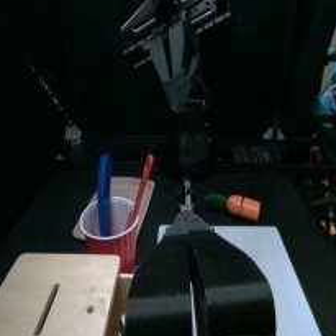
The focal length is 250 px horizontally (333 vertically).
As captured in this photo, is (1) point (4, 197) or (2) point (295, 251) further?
(1) point (4, 197)

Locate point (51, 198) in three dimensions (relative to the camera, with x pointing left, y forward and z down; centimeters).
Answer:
(27.8, 61.4, 5.6)

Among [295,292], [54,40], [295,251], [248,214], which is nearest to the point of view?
[295,292]

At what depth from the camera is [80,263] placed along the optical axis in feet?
1.019

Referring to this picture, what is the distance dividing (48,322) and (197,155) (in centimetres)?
47.8

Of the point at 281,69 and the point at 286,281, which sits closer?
the point at 286,281

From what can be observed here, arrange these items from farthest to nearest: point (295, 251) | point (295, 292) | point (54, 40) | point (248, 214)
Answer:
point (54, 40) > point (248, 214) > point (295, 251) > point (295, 292)

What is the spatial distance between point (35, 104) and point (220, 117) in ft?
1.776

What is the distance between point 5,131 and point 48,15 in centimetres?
31.0

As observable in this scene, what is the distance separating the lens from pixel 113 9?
0.756 metres

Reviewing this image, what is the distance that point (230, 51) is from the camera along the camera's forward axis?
30.51 inches

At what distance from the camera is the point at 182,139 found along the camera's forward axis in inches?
25.82

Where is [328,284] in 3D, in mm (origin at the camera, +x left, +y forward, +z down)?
(-264, 393, 143)

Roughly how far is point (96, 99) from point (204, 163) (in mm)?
400

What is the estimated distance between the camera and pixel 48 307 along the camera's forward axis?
0.887ft

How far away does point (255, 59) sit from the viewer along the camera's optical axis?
779 millimetres

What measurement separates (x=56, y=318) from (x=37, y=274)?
64 mm

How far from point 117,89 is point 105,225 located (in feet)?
1.641

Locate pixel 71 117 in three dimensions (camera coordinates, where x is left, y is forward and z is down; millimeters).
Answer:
(314, 843, -123)

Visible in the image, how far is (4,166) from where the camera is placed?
539 mm

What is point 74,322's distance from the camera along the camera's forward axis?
0.822ft

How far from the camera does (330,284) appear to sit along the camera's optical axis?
393 millimetres
